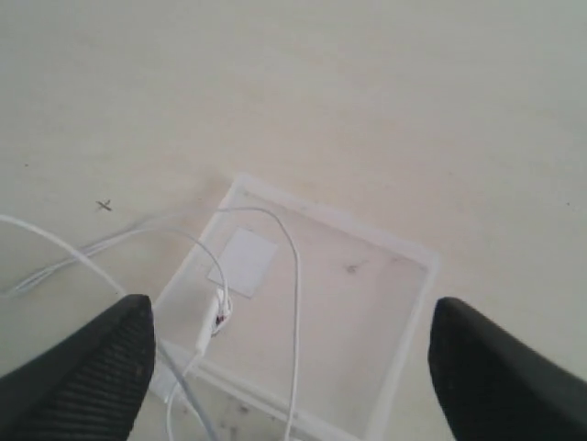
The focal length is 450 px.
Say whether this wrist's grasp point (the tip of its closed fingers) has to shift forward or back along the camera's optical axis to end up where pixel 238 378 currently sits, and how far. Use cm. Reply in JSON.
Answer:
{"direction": "forward", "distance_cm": 8.0}

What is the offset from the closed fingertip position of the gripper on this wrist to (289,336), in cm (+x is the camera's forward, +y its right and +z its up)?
(9.0, -0.1, -3.0)

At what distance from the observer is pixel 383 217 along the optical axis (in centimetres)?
24.2

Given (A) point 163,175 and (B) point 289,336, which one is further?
(A) point 163,175

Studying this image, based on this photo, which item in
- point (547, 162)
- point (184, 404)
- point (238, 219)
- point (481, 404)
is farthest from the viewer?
point (547, 162)

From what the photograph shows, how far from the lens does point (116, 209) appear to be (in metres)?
0.24

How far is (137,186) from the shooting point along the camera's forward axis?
0.25 meters

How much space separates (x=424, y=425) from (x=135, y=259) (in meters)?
0.15

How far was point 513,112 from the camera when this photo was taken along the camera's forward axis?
0.920 feet

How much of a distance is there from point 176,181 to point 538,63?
0.808 ft

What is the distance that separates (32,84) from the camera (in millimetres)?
289

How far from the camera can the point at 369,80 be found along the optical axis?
29.3 cm

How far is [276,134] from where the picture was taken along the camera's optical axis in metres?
0.27

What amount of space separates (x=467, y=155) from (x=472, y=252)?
62 mm

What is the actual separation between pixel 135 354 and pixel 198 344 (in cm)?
10.5

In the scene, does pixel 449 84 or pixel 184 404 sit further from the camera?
pixel 449 84

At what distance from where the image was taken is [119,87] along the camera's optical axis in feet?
0.94

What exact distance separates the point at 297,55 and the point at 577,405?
27.0cm

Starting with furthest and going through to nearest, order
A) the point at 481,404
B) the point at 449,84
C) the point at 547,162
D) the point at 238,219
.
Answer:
the point at 449,84, the point at 547,162, the point at 238,219, the point at 481,404

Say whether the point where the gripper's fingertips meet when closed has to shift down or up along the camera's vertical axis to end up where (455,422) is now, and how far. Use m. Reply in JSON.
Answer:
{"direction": "down", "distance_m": 0.019}

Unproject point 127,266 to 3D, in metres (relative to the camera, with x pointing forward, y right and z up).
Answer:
(0.227, -0.082, -0.032)

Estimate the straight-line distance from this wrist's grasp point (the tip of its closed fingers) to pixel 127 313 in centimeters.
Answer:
4.1

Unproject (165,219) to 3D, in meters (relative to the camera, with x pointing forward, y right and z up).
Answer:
(0.241, -0.067, -0.008)

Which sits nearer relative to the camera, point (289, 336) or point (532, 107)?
point (289, 336)

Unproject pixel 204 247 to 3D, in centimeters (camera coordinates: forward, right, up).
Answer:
(22.9, -4.5, -2.2)

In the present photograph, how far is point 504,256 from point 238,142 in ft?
0.52

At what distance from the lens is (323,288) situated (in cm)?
22.1
